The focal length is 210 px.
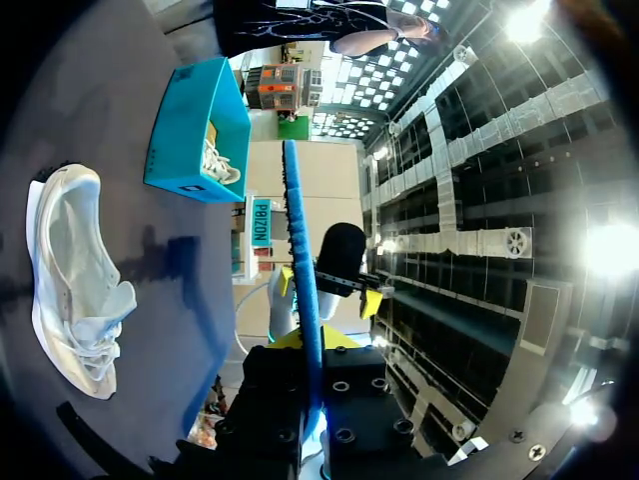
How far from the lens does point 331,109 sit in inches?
268.38

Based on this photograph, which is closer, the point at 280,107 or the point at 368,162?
the point at 280,107

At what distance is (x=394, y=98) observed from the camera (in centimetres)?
615.4

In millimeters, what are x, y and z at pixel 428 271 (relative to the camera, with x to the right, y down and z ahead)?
(3277, 778, 5582)

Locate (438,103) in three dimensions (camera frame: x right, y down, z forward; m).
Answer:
(3.498, -4.078, 4.318)

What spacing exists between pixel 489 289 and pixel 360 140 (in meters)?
7.532

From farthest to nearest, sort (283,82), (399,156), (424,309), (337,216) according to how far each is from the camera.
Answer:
(399,156) > (424,309) > (283,82) > (337,216)

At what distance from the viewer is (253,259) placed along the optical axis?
5.878ft

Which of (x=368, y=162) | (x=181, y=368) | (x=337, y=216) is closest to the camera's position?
(x=181, y=368)

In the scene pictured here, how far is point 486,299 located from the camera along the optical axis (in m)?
3.556

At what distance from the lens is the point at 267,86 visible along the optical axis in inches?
114.35

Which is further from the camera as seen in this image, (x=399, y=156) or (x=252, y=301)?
(x=399, y=156)

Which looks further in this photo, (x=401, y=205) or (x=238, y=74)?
(x=401, y=205)

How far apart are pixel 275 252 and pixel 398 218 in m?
5.904

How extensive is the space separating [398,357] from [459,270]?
3.644 m

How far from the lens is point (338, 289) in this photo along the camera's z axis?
12.58 inches

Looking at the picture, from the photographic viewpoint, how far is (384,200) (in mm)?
7442

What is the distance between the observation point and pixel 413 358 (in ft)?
17.712

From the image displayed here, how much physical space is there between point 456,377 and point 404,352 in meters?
2.274

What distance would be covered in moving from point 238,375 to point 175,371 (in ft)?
7.012

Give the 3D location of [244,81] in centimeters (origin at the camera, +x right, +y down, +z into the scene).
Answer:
(-141.0, -313.7, 297.3)

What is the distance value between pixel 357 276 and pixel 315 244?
81.29 inches

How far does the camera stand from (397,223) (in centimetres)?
694.5
